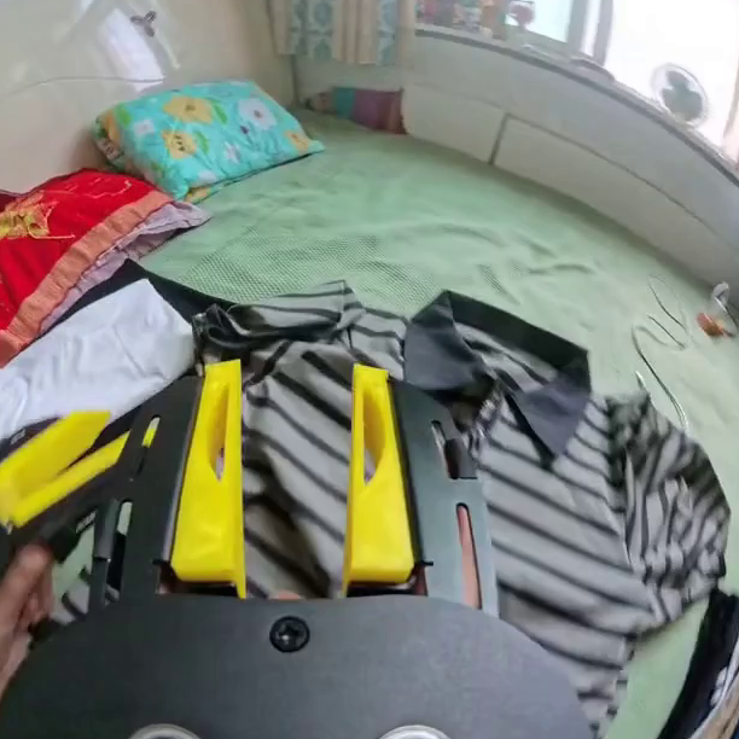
Along the optical axis, what's the offset from the spot at pixel <490, 284> to the spot at pixel <448, 170> in meters? 0.346 meters
Estimate how far from the lens the spot at pixel <232, 336> is. (Unit: meters) 0.344 meters
How far is the spot at pixel <476, 281> from where the picture was taken in meters? 0.534 meters
For the spot at pixel <134, 329> and the spot at pixel <359, 652>, whose distance to the camera is larger? The spot at pixel <134, 329>
Guess how far the spot at pixel <570, 571> is from the lens. (Unit: meters) 0.261 meters
